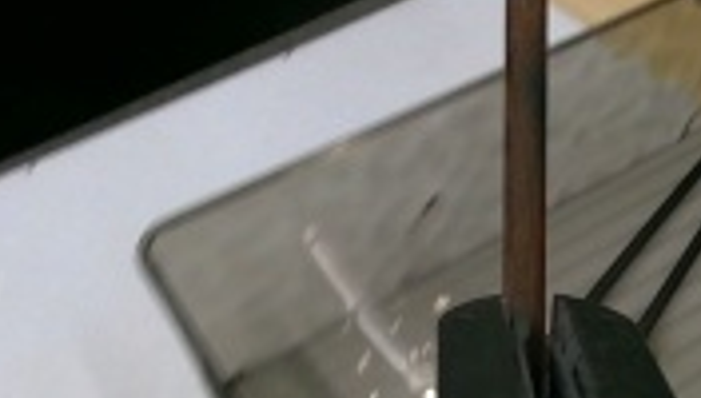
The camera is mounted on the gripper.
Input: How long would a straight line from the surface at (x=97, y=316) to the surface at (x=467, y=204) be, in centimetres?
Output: 14 cm.
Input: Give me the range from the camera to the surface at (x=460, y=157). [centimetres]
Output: 29 cm.
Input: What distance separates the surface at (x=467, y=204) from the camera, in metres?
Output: 0.31 m.
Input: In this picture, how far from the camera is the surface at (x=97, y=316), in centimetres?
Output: 32 cm.
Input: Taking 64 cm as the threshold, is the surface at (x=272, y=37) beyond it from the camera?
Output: Yes.
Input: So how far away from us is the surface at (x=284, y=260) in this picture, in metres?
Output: 0.28 m.
